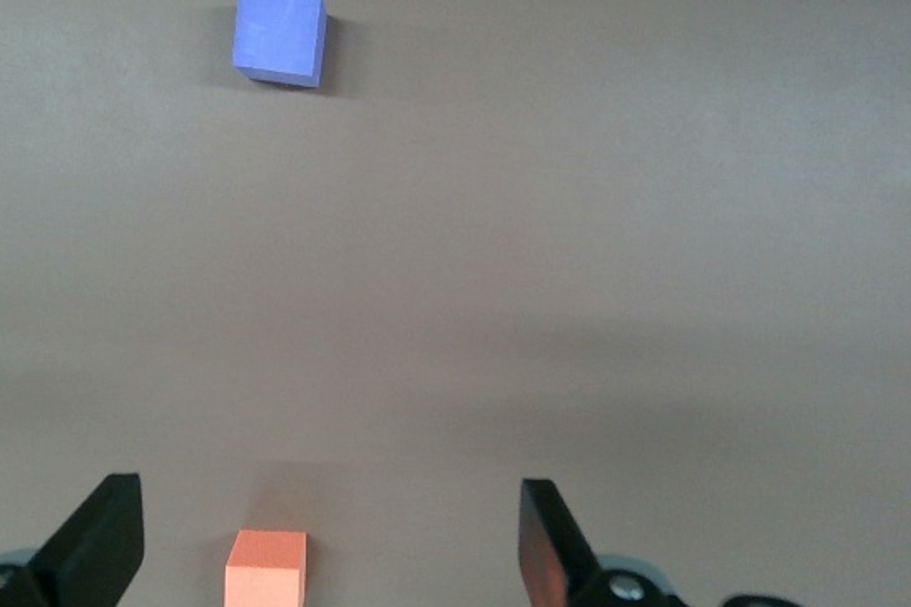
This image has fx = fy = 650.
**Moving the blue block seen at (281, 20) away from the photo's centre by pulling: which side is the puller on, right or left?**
left

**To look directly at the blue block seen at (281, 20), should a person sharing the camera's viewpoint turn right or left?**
left

